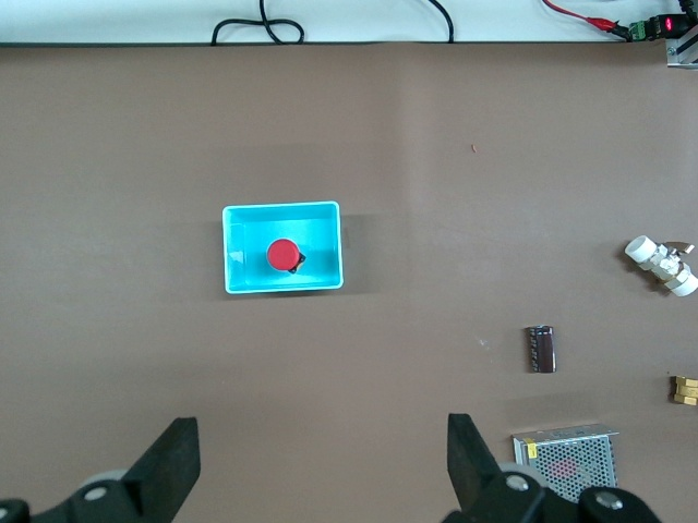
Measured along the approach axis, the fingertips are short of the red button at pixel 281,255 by 351 mm.
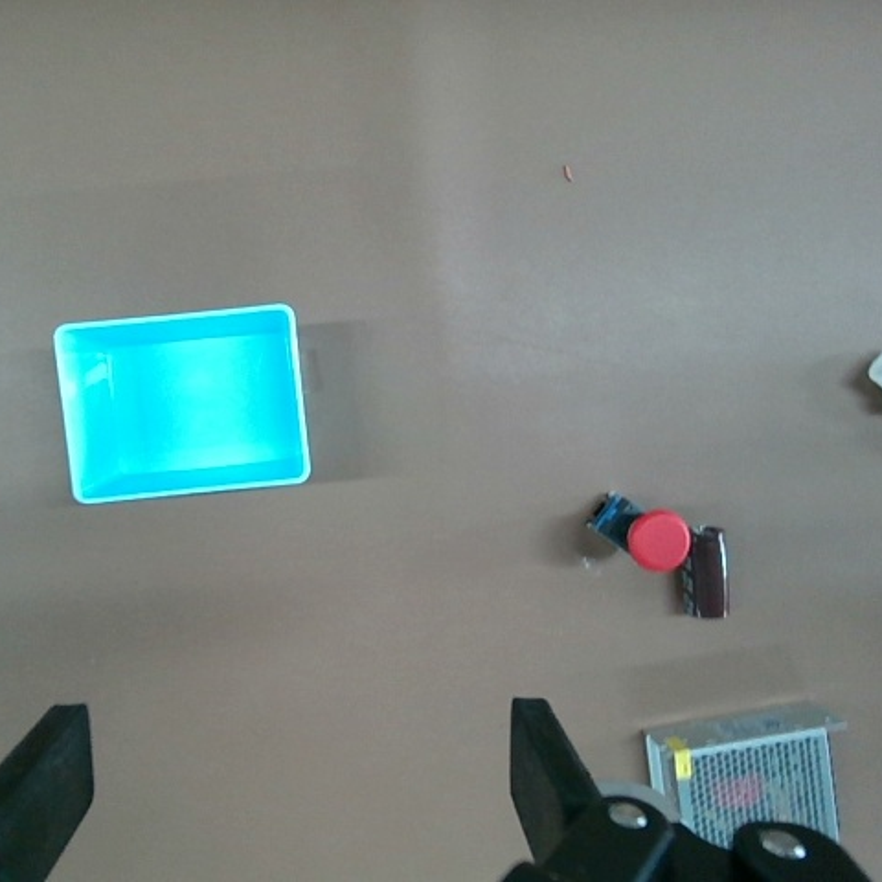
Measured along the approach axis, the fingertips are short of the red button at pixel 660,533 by 272 mm.
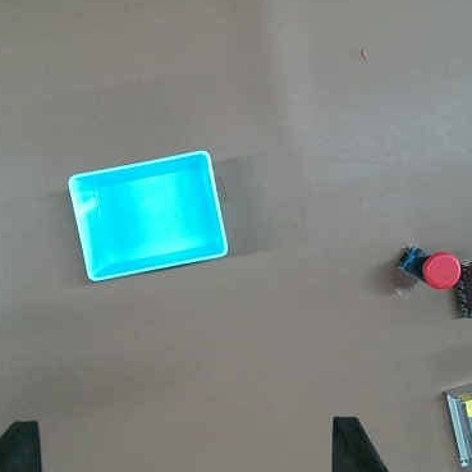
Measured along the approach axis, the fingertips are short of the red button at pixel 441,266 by 339 mm.
